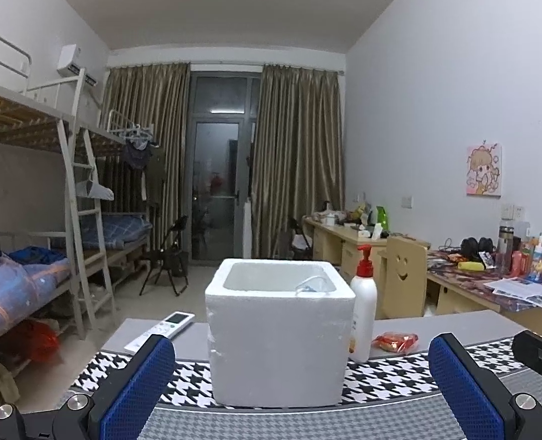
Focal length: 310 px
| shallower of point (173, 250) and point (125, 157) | point (125, 157) |
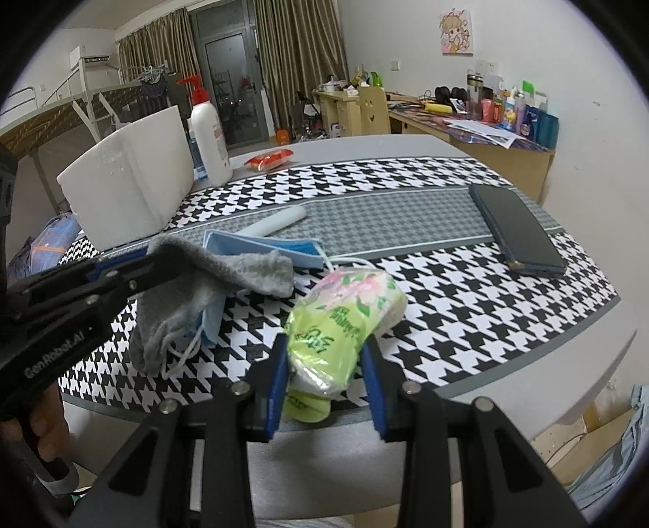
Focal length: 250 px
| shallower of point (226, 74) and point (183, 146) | point (183, 146) |
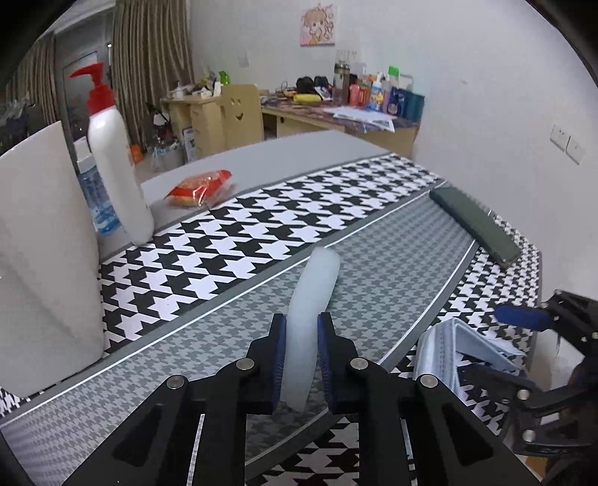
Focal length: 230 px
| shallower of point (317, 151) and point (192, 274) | point (192, 274) |
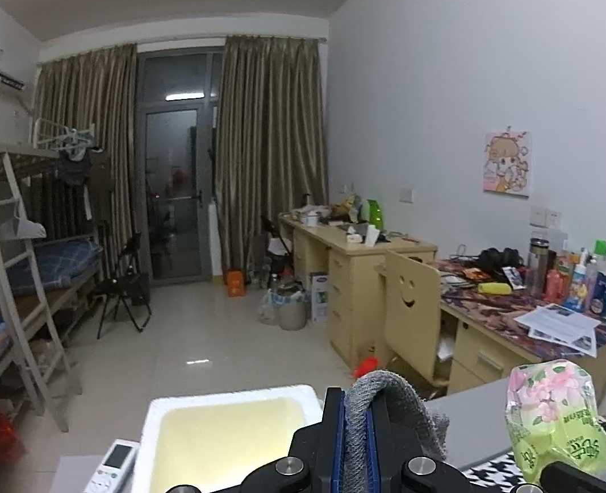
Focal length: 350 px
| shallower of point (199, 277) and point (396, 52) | point (396, 52) |
